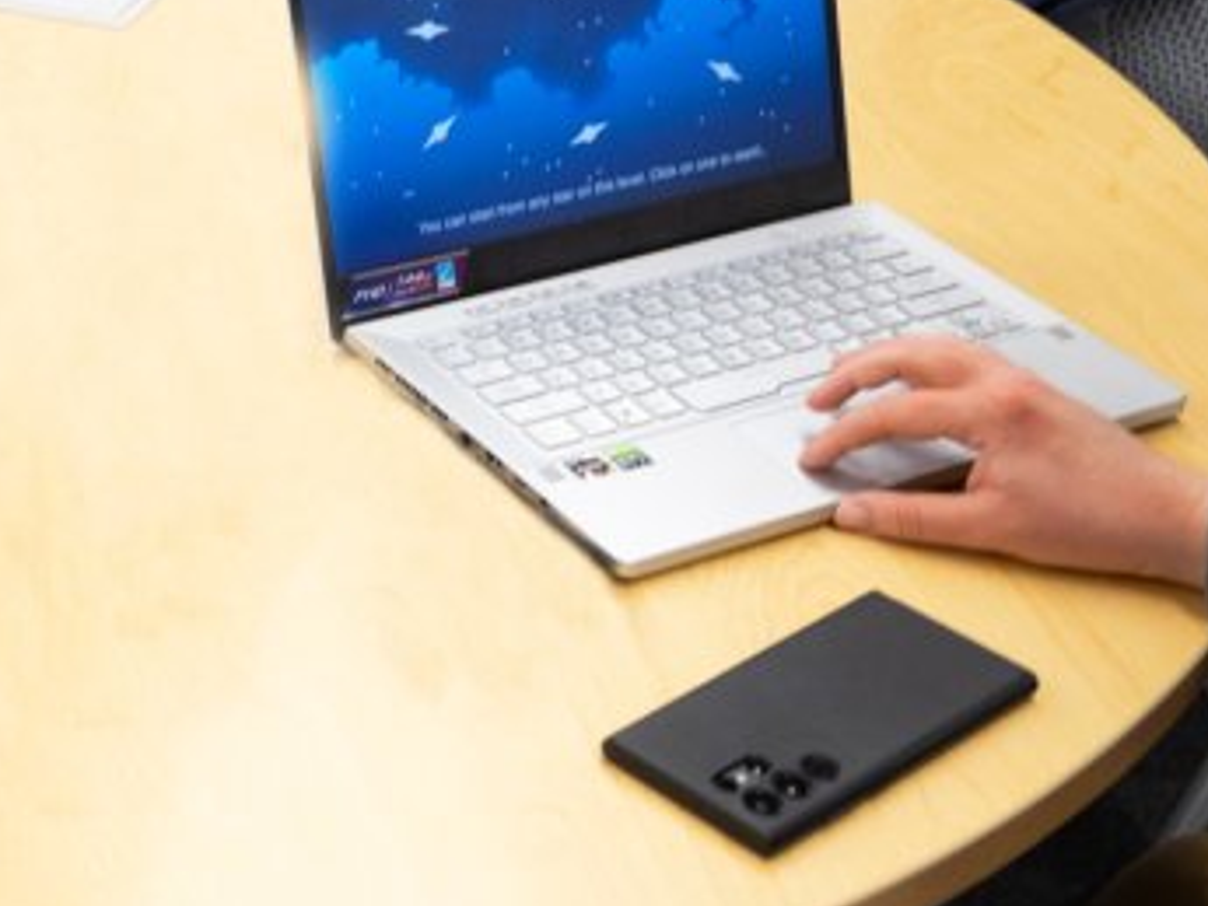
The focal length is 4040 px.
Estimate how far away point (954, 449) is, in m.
1.791
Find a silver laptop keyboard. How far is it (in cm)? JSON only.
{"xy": [709, 337], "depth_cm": 186.2}
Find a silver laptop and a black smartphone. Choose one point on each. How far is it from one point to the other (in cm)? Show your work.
Silver laptop: at (625, 190), depth: about 190.6 cm
Black smartphone: at (817, 718), depth: about 165.8 cm
Offset across the image: about 23.1 cm
Depth offset = 190.6 - 165.8 = 24.8 cm
Distance = sqrt(offset across the image^2 + depth offset^2) = sqrt(23.1^2 + 24.8^2) = 33.9 cm
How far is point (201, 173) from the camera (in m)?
2.075
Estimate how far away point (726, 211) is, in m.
1.935
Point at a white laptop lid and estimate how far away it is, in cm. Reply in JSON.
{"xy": [568, 64], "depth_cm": 187.9}
